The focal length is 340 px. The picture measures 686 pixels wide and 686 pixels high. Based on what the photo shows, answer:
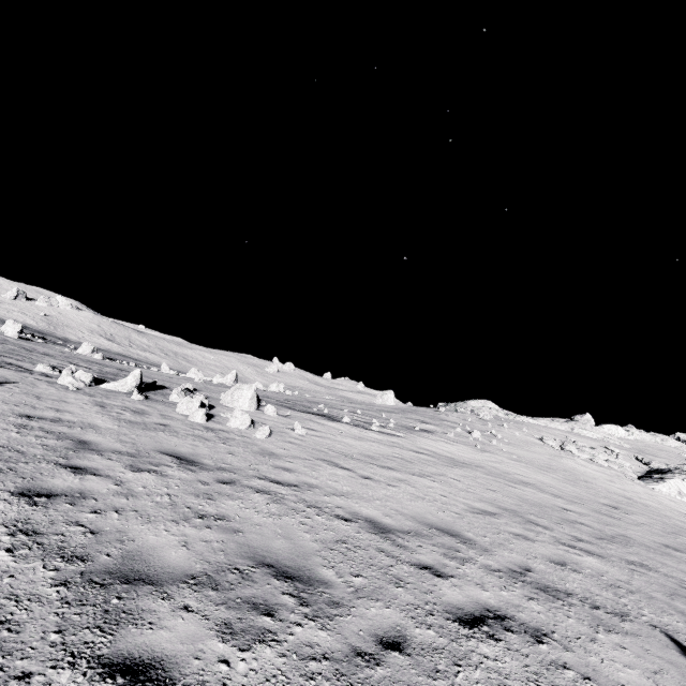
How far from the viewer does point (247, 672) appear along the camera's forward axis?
109 inches

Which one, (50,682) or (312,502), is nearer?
(50,682)

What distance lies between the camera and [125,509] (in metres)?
4.72

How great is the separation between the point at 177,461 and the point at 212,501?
1858 millimetres

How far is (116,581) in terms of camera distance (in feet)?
11.1

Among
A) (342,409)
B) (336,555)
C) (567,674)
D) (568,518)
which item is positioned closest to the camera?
(567,674)

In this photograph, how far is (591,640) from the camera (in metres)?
4.55

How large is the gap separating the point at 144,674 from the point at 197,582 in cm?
113

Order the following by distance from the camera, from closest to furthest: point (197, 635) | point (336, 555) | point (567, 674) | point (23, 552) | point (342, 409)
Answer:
1. point (197, 635)
2. point (23, 552)
3. point (567, 674)
4. point (336, 555)
5. point (342, 409)

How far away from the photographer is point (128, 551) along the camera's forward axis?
3.87 metres

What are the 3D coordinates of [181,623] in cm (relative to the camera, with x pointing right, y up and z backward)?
(-145, -252, -308)

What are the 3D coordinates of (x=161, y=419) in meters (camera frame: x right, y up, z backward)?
(-5.33, -2.25, -10.05)

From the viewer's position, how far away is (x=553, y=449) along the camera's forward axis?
27.2 metres

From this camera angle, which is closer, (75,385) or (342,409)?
(75,385)

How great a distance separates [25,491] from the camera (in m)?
4.52

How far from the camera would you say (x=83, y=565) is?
3.47m

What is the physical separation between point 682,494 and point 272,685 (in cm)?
3318

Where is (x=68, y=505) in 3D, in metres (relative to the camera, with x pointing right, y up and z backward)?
(-3.57, -2.11, -4.46)

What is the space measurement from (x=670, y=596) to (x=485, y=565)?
4.40 metres

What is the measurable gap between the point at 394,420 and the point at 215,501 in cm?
1885

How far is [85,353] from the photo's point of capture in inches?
1133

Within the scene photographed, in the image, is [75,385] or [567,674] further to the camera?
[75,385]

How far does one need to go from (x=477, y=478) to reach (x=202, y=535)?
1145 cm
